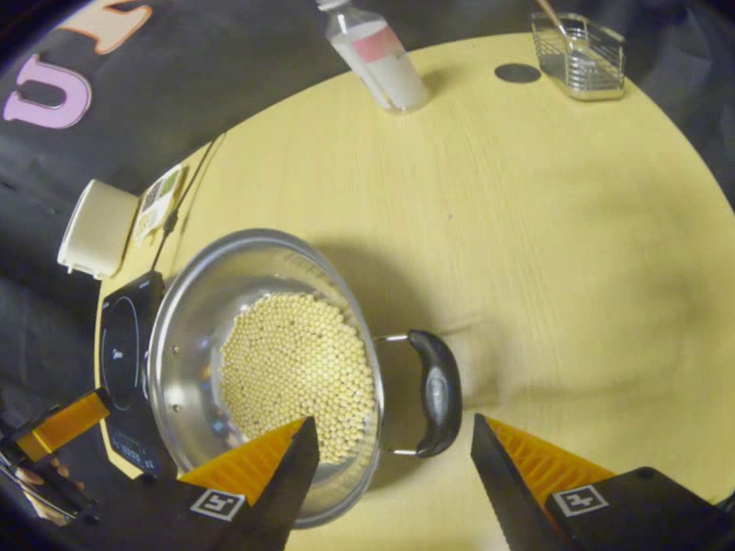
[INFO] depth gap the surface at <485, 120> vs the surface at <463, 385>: 6.0 cm
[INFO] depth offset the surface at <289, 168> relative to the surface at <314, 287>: 9.8 cm
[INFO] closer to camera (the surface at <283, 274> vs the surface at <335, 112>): the surface at <283, 274>
